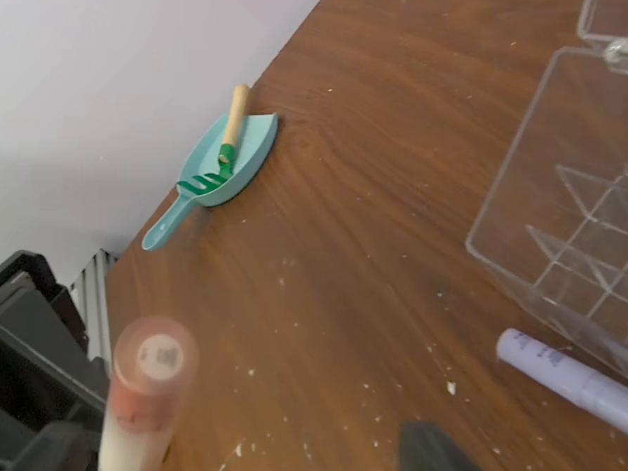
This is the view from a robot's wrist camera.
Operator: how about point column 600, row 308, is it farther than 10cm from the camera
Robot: yes
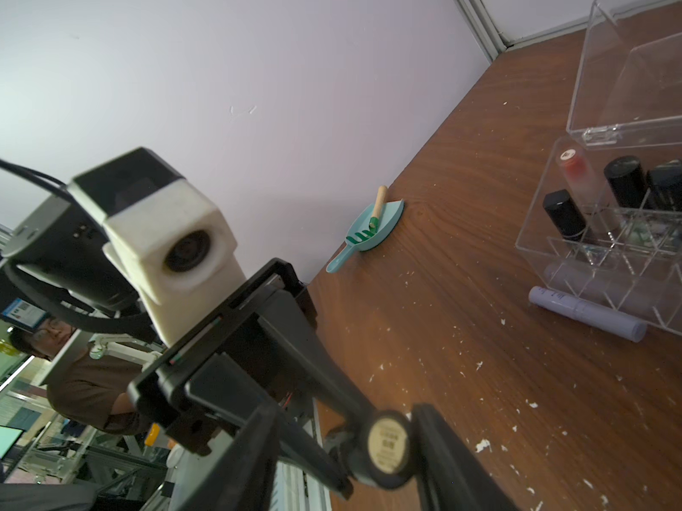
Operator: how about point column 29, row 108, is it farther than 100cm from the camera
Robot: no
